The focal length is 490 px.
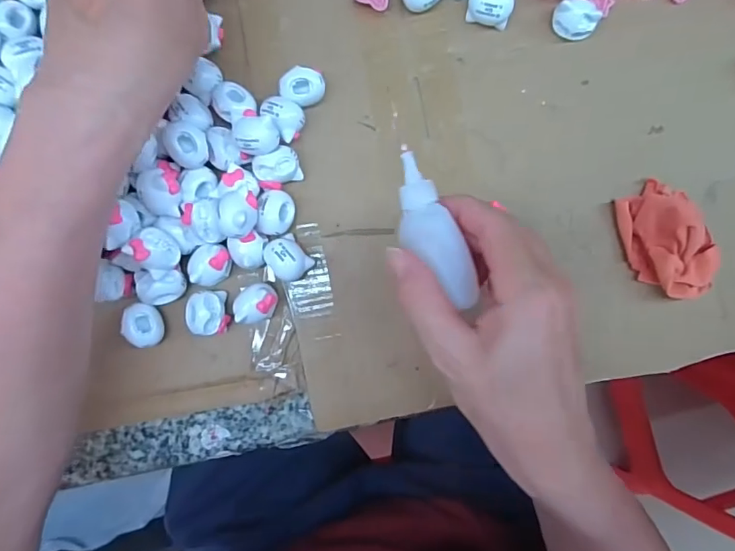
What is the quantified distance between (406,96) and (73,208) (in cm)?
19.0

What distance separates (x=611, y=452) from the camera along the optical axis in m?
0.98

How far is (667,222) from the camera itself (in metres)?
0.27

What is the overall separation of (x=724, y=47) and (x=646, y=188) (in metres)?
0.10

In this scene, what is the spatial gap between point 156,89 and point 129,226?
81mm

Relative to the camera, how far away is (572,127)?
0.30 meters

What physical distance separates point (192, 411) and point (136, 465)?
0.151 feet

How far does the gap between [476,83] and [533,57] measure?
0.125 ft

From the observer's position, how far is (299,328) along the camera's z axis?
29.8cm

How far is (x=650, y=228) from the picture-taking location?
28.2 cm

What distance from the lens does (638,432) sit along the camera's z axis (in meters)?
0.83

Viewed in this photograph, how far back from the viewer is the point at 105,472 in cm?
30.8

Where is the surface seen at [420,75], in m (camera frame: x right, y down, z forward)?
(0.033, -0.123, 0.302)

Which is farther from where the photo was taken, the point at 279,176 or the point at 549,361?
the point at 279,176

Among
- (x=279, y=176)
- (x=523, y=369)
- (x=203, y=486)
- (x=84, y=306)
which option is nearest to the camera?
(x=523, y=369)

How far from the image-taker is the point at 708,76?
29.7 cm

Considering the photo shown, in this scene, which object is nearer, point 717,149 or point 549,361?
point 549,361

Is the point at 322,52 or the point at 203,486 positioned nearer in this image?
the point at 322,52

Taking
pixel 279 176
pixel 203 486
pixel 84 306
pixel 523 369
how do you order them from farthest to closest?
pixel 203 486
pixel 279 176
pixel 84 306
pixel 523 369

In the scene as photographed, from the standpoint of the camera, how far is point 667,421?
39.28 inches

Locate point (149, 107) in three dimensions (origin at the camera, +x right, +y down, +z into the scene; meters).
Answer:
(-0.096, -0.074, 0.223)

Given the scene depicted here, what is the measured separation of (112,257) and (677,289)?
328mm

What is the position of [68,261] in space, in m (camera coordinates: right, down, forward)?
(-0.128, -0.006, 0.220)
